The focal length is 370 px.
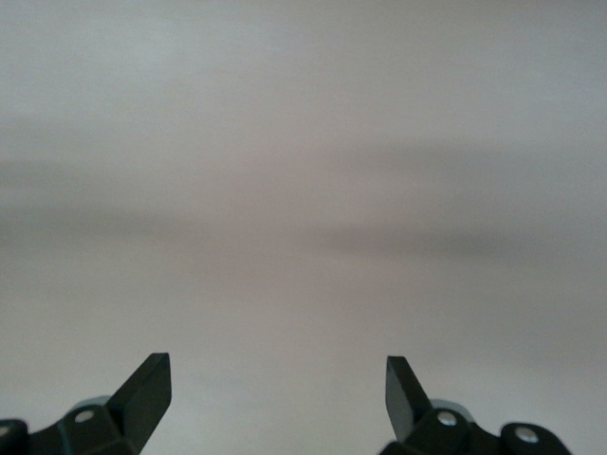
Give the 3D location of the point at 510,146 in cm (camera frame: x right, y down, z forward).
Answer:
(23.4, -9.5, 41.7)

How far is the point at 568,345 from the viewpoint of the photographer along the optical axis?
51.0 cm

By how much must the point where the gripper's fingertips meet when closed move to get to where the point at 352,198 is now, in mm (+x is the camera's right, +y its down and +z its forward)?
(67, -97, 281)

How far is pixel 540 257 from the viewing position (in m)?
0.46

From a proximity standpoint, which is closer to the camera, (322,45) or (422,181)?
(322,45)

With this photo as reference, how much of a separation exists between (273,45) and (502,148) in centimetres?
28.0

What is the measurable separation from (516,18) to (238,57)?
290 millimetres

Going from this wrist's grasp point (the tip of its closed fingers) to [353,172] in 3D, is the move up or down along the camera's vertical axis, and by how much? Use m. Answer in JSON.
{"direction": "up", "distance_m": 0.127}

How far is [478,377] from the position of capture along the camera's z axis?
535 millimetres

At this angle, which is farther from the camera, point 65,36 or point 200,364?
point 200,364

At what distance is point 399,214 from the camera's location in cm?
45.1

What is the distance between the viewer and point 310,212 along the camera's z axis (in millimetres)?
454

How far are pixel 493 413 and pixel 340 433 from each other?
23.8 centimetres

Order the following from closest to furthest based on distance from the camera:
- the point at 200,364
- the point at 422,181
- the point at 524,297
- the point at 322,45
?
1. the point at 322,45
2. the point at 422,181
3. the point at 524,297
4. the point at 200,364

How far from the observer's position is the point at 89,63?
0.40m

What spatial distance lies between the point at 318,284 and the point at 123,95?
326 millimetres

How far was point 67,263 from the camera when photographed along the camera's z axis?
0.49 metres

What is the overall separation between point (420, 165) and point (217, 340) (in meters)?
0.36

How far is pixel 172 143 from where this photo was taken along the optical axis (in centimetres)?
42.9

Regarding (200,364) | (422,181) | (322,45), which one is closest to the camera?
(322,45)

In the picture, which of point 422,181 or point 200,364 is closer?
point 422,181

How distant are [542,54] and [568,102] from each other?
62 millimetres

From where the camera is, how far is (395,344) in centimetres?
51.9

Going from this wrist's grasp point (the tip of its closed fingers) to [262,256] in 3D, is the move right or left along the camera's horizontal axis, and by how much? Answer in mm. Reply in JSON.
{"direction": "left", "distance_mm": 46}

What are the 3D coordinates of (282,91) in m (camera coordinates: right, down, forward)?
(-0.026, -0.152, 0.404)

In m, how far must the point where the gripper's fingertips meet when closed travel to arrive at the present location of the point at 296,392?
0.44

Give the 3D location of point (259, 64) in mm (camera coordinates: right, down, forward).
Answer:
(-50, -178, 396)
